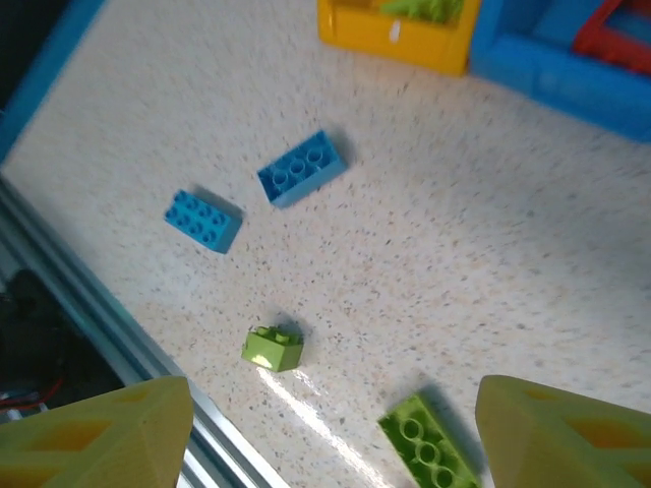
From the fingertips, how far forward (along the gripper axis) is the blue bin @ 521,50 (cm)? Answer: 18.8 cm
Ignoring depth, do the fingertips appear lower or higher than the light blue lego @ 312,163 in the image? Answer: Lower
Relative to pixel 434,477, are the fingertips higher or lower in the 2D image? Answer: Higher
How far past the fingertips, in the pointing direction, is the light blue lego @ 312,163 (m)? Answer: 0.232 m
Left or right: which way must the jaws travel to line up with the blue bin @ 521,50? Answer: Right
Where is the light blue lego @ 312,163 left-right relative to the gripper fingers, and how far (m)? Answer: 0.013 m left
